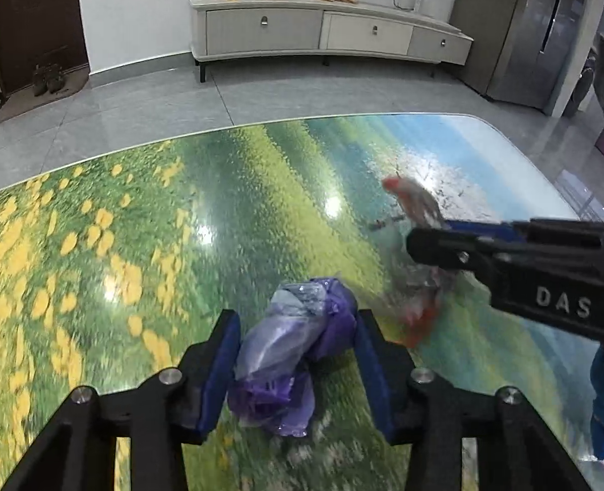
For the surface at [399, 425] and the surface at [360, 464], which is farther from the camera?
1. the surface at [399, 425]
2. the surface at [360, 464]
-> 2
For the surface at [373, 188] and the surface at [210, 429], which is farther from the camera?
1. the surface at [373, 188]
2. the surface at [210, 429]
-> 1
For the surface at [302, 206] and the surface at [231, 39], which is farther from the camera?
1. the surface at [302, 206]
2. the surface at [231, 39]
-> 2
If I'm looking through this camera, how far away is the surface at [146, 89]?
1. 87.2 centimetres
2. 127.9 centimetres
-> 2
